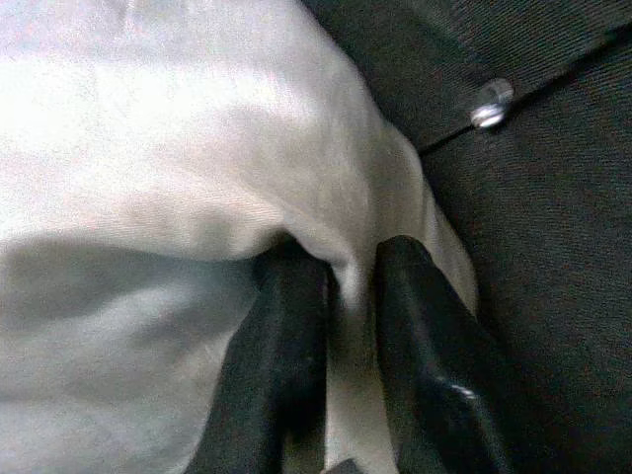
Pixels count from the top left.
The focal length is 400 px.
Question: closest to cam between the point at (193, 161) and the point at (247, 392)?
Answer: the point at (247, 392)

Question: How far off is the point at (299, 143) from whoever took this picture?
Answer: approximately 0.085 meters

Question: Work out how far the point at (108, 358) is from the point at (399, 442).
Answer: approximately 0.058 meters

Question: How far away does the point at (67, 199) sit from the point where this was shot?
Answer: approximately 0.073 meters

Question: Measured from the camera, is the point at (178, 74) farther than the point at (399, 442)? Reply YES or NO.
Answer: YES

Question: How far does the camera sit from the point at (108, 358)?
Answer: approximately 0.082 meters

